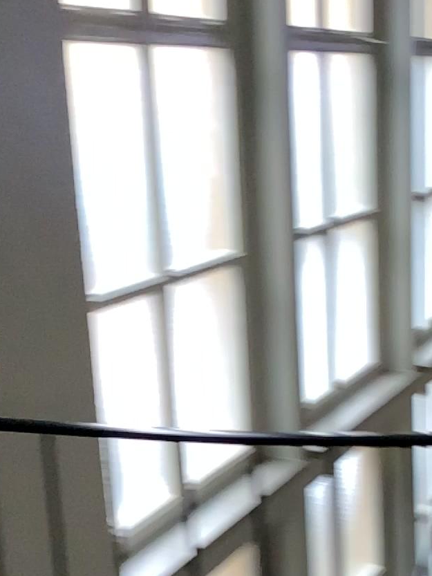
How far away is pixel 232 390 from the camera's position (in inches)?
179

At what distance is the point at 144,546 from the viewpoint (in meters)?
3.77

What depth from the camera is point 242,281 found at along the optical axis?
15.0 ft

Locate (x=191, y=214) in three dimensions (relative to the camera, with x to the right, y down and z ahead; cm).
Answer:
(-10, -28, 422)

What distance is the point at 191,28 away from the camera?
4194 mm

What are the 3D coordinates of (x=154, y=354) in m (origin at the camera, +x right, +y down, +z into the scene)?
(-0.22, 0.24, 3.98)

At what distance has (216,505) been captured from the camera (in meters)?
4.07

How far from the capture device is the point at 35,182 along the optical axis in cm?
289

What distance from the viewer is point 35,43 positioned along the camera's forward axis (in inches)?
113

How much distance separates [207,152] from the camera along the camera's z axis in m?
4.35

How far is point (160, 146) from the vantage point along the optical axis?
394 cm
